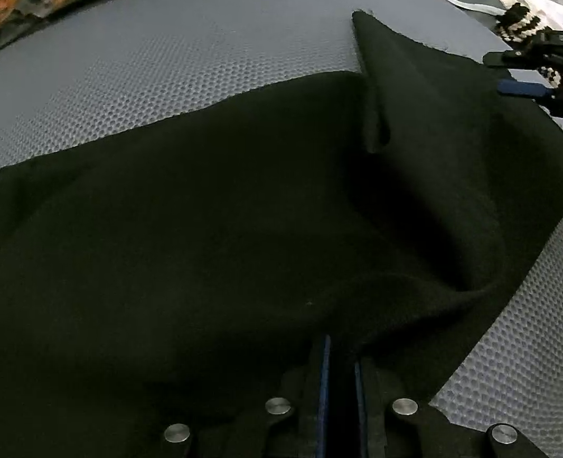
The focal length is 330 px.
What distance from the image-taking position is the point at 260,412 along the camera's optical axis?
0.235 feet

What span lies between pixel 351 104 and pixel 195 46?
157mm

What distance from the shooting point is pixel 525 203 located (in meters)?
0.188

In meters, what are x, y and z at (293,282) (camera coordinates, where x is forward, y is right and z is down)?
(0.143, 0.005, 0.024)

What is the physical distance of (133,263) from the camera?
0.456ft

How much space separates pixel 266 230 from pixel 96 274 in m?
0.085

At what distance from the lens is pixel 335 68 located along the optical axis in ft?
0.826

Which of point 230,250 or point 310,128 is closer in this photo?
point 230,250

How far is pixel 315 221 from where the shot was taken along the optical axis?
6.36 inches

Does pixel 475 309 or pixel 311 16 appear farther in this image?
pixel 311 16

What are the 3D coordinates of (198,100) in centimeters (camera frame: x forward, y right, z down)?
(21.1, -6.1, -8.9)

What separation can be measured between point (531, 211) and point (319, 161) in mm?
160

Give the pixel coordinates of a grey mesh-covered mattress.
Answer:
[168,53]

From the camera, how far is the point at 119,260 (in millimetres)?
139

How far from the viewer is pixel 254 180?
16.8 cm

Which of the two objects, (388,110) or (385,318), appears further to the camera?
(388,110)

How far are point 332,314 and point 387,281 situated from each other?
0.031 meters

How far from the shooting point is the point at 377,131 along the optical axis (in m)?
0.182
